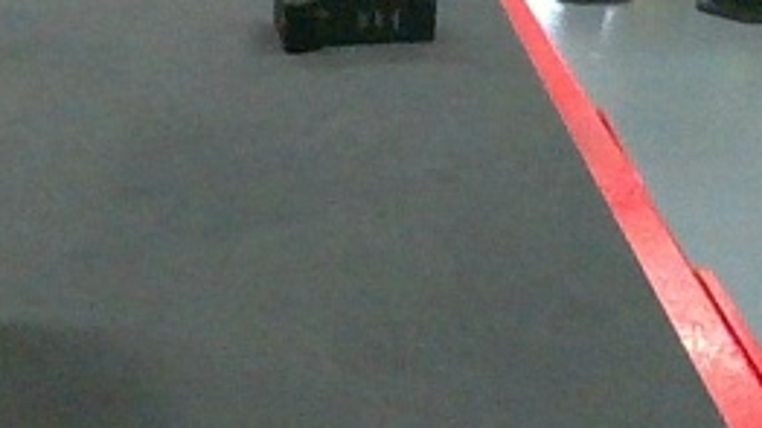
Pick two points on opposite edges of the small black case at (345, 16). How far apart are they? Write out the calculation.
Physical size ≈ 14.2 cm
Endpoints: (274, 16), (434, 16)
Size in the image = 434 - 274 = 160 px
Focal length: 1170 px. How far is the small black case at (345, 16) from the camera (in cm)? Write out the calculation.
Depth = focal length * physical size / size in the image = 1170 * 14.2 / 160 = 103.8 cm
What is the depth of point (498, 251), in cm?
66.5
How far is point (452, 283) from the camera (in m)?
0.63
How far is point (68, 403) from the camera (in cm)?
52.6
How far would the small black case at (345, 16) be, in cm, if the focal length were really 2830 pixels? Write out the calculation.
Depth = focal length * physical size / size in the image = 2830 * 14.2 / 160 = 251.2 cm
